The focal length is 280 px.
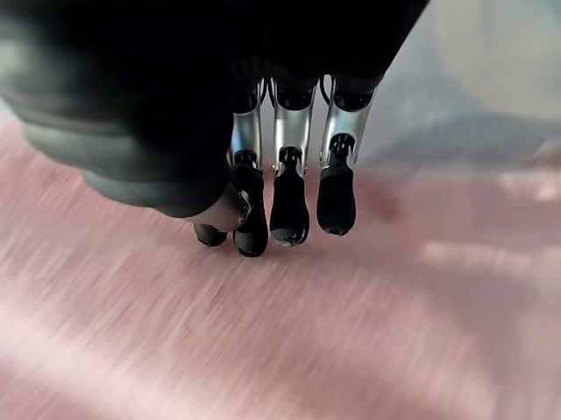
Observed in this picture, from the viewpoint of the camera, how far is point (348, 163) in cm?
12.6

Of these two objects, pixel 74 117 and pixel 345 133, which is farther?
pixel 345 133

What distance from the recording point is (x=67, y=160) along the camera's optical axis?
66 millimetres

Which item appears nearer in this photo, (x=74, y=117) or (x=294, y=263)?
(x=74, y=117)

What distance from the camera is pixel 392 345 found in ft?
0.434

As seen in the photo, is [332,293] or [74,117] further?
[332,293]

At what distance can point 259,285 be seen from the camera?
127mm

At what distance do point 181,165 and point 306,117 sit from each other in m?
0.078

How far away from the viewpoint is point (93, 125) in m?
0.054

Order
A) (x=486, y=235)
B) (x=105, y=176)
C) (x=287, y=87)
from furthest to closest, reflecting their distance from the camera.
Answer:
(x=486, y=235), (x=287, y=87), (x=105, y=176)

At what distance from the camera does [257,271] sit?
5.07 inches

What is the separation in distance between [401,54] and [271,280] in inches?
6.24

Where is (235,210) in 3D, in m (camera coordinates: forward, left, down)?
(0.102, 0.012, -0.005)

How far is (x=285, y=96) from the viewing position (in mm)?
112

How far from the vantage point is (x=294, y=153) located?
0.415ft

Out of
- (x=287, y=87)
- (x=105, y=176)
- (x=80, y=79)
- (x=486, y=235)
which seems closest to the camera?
(x=80, y=79)

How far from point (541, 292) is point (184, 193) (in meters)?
0.185

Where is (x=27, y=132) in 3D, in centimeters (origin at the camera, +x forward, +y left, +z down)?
(6.1, 5.3, -2.0)

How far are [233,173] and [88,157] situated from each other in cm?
5.5

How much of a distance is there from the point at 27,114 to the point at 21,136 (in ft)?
0.473

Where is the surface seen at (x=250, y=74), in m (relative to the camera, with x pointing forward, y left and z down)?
(0.091, 0.005, -0.049)

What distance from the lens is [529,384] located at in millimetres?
133

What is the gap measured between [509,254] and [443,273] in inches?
1.55
